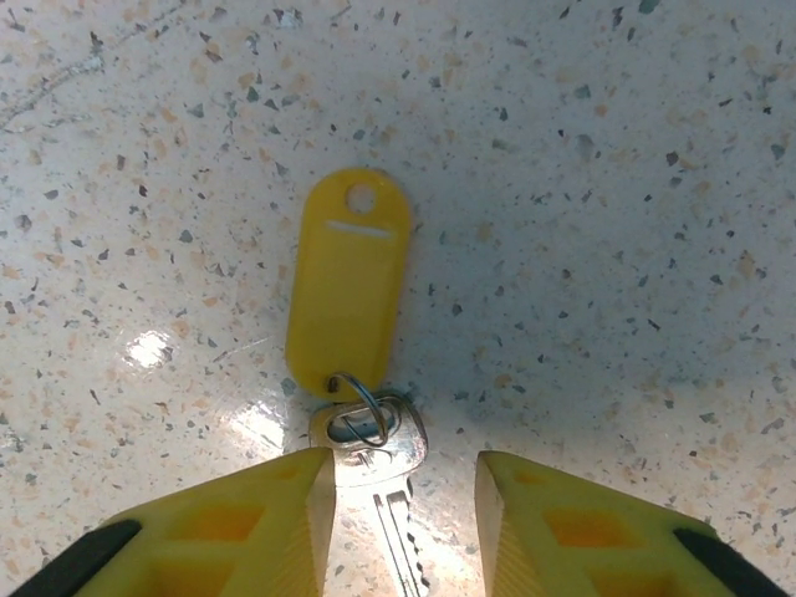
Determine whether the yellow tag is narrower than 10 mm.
No
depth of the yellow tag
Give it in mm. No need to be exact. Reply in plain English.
The camera sees the yellow tag at a depth of 99 mm.
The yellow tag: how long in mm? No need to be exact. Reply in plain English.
From one end to the other, the yellow tag is roughly 48 mm.
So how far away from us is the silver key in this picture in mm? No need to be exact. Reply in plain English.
The scene depth at the silver key is 107 mm.
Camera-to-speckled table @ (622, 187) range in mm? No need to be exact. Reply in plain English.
Seen from the camera, the speckled table lies at a depth of 95 mm.
